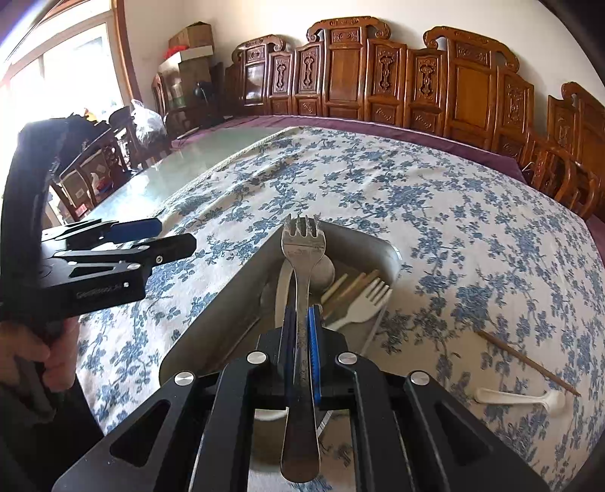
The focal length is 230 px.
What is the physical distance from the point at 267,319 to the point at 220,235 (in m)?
0.160

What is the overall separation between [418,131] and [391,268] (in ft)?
3.652

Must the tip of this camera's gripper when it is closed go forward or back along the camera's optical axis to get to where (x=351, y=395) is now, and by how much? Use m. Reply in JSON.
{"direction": "back", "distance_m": 0.063}

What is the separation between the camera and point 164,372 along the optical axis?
137mm

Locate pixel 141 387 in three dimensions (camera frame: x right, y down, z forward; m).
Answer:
(-0.165, 0.136, 0.169)

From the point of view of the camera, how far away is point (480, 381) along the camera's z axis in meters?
0.141

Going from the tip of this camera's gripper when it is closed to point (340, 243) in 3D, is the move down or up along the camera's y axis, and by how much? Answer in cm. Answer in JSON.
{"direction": "up", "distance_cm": 4.8}

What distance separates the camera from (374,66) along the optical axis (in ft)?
2.922

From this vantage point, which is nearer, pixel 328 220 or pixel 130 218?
pixel 328 220

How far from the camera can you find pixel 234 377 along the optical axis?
6.8cm

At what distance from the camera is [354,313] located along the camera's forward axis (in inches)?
8.14

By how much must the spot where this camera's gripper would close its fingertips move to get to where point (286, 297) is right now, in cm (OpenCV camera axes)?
(-1.4, 0.1, 7.6)

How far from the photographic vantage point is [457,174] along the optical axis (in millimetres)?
393

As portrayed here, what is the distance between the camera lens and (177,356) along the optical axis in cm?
15.1

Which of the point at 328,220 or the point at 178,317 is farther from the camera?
the point at 328,220

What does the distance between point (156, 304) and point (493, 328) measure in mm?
386

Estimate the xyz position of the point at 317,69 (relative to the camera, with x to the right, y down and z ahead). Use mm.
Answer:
(98, -1113, 1069)

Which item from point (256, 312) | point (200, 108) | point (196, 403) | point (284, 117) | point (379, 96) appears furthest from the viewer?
point (200, 108)

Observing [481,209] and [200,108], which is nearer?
[481,209]

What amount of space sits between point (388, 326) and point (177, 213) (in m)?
0.381

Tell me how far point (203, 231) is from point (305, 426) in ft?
1.059

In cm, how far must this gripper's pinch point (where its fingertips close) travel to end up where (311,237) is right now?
5.4

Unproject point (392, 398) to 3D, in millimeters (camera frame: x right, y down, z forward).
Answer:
(31, 49, 65)

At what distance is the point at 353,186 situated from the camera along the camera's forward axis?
0.376 m

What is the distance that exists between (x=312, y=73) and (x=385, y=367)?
1.511 meters

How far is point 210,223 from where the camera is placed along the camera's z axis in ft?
1.143

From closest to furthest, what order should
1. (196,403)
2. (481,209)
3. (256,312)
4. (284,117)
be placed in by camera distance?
1. (196,403)
2. (256,312)
3. (481,209)
4. (284,117)
